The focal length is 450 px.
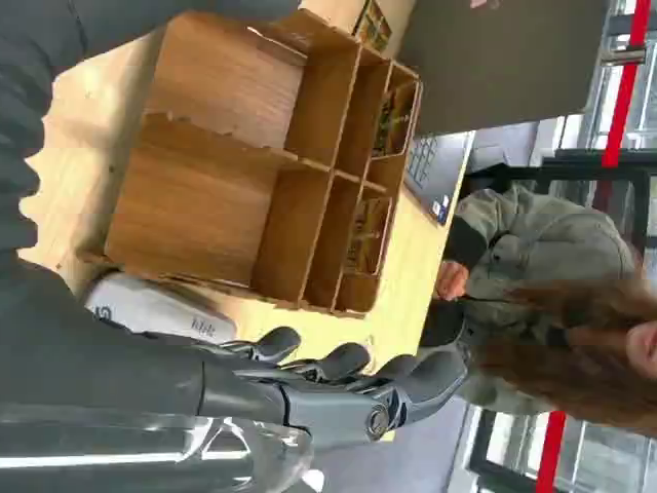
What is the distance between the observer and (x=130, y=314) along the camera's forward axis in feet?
1.001

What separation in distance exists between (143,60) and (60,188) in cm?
9.5

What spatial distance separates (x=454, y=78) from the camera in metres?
0.448

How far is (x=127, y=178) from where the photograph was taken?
28.3cm

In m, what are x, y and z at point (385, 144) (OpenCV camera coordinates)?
(0.042, -0.074, 0.323)

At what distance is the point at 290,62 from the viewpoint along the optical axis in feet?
1.157

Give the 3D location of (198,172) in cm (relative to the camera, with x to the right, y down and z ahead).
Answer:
(-9.1, -5.2, 31.6)

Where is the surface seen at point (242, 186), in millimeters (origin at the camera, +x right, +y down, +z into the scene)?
(-64, -45, 339)

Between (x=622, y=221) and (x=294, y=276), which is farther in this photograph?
(x=622, y=221)

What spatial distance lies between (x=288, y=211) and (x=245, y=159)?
5.0 centimetres

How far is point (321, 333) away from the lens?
0.518 m

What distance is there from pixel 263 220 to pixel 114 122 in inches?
4.83

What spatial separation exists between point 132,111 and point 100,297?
119 mm

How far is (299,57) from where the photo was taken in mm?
356

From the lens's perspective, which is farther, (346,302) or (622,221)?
(622,221)

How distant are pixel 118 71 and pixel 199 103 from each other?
0.179 ft

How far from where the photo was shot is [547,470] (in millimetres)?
1307

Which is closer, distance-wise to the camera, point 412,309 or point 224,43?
point 224,43

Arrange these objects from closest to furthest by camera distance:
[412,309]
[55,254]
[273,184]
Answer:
[55,254], [273,184], [412,309]

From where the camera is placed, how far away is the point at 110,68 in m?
0.267

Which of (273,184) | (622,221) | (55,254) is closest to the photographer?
(55,254)

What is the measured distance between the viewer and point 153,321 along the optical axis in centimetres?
31.8

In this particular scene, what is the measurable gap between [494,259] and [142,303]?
780 mm
